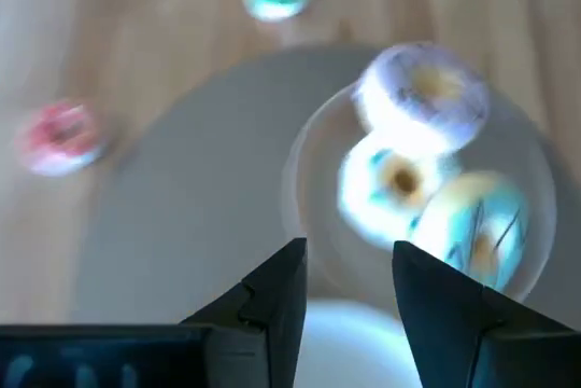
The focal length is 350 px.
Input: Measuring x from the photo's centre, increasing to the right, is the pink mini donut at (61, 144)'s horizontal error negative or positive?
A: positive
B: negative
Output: B: negative
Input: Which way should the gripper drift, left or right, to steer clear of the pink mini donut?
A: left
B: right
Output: B: right
